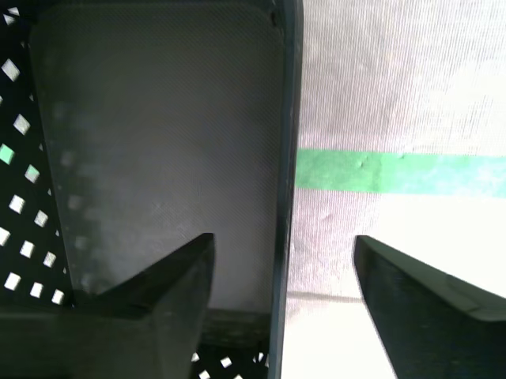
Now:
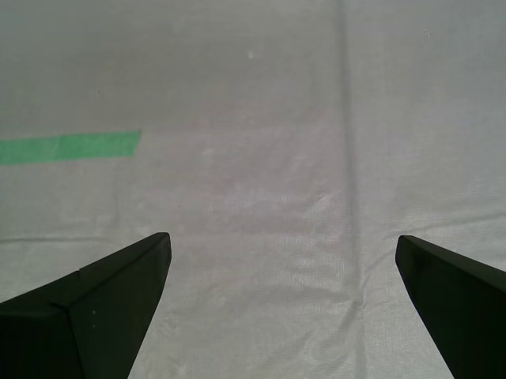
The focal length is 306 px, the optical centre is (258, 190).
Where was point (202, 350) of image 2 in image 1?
out of view
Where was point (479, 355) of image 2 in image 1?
on the gripper
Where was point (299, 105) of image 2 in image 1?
out of view
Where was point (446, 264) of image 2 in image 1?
on the gripper
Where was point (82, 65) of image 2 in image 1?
out of view
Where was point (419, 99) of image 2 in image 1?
out of view
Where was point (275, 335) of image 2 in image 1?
out of view
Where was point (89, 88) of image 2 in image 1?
out of view
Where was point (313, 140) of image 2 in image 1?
out of view
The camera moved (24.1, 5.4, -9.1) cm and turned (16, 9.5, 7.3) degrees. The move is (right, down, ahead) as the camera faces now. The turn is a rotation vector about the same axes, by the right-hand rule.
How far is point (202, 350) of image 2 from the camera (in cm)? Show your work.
Same point in image 1: out of view, so can't triangulate
Depth ≈ 24.5 cm
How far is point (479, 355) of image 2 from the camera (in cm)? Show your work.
Same point in image 1: it moves with the camera, so can't triangulate
Depth ≈ 7.2 cm
